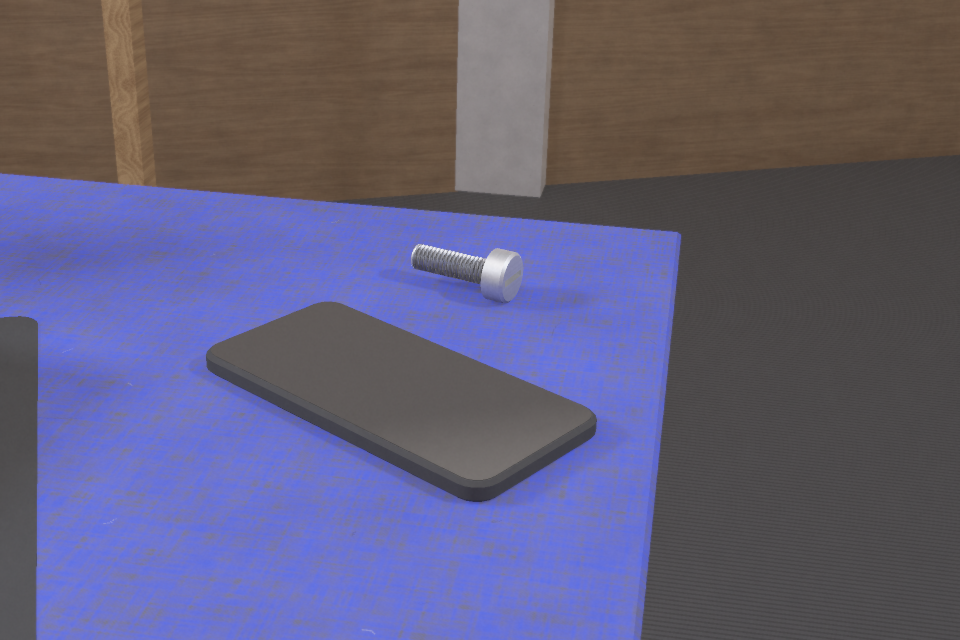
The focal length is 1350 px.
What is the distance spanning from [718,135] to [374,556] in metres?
3.101

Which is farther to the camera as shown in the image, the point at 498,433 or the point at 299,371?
the point at 299,371

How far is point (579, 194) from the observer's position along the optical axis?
10.738 feet

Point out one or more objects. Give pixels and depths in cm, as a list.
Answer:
- phone [405,398]: 49.1 cm

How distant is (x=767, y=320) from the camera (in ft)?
8.690

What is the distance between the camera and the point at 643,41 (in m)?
3.239

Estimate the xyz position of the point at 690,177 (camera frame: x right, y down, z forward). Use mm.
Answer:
(532, -360, 3408)

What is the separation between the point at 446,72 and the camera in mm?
3134

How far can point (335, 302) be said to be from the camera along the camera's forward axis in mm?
565

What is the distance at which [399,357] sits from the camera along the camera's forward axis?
52.1cm

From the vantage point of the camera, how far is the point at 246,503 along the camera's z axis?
441 mm

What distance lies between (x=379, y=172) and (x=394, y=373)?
106.94 inches

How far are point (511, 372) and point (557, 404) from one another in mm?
44

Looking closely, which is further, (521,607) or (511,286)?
(511,286)

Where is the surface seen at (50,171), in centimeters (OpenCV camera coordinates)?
(-94.9, -32.8, 297.5)

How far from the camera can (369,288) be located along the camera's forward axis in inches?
23.59
